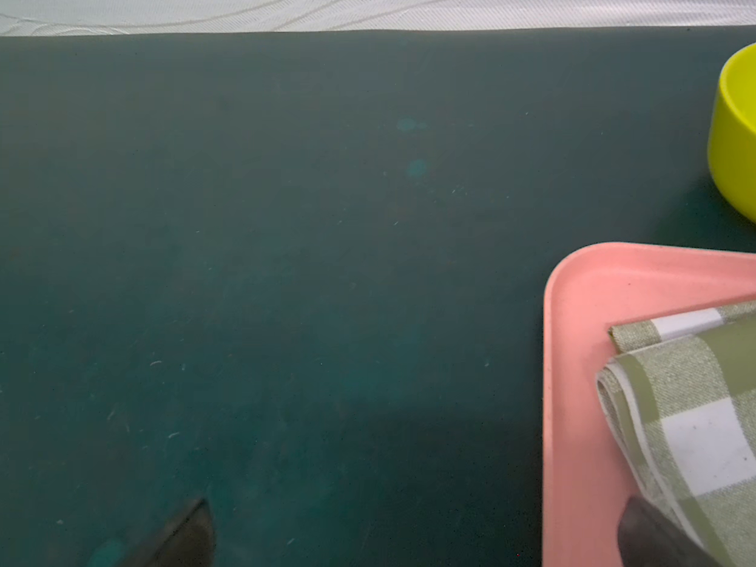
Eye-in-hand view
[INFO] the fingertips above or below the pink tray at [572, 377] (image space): Below.
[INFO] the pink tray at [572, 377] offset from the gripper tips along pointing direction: 0.07 meters.
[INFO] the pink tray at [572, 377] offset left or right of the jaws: Right 0.06 meters.
